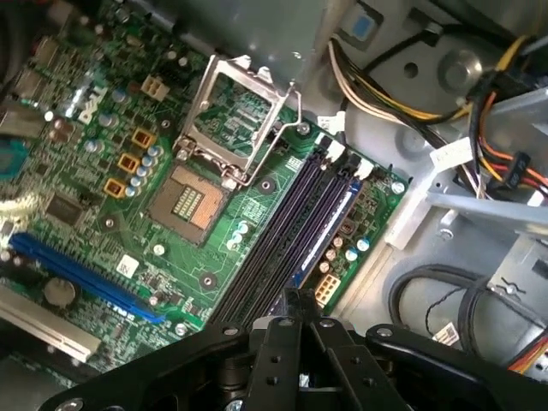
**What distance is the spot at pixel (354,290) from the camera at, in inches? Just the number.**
9.4

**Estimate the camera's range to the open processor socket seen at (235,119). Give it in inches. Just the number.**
8.5

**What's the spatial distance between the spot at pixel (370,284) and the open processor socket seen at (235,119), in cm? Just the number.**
14.7

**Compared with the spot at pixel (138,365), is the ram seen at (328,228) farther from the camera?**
Yes

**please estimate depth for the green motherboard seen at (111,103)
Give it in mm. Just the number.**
214

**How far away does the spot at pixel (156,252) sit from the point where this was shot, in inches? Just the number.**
8.7

